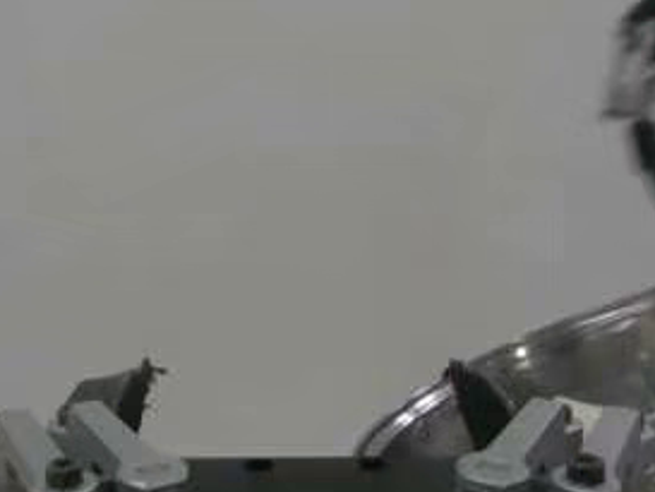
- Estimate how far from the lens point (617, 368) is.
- It's about 0.483 metres away.
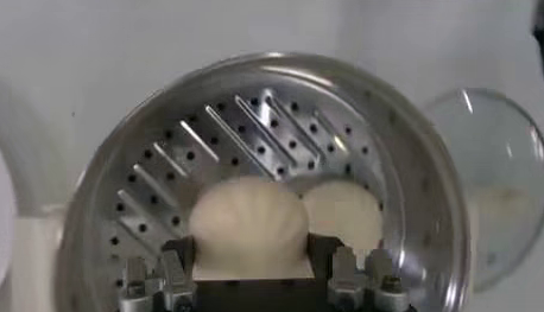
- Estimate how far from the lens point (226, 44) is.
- It's about 0.460 metres away.
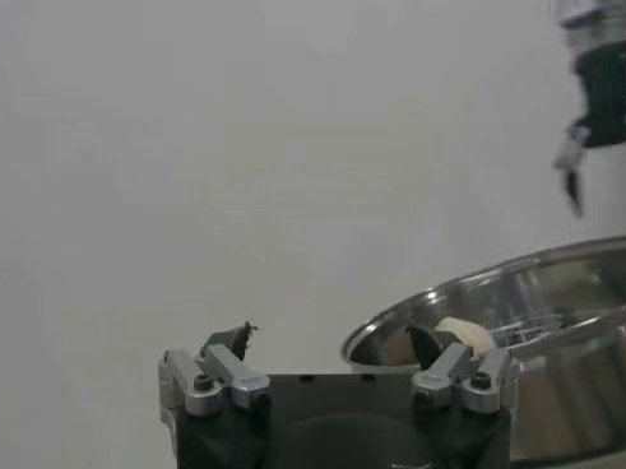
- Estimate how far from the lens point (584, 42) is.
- It's about 0.505 metres away.
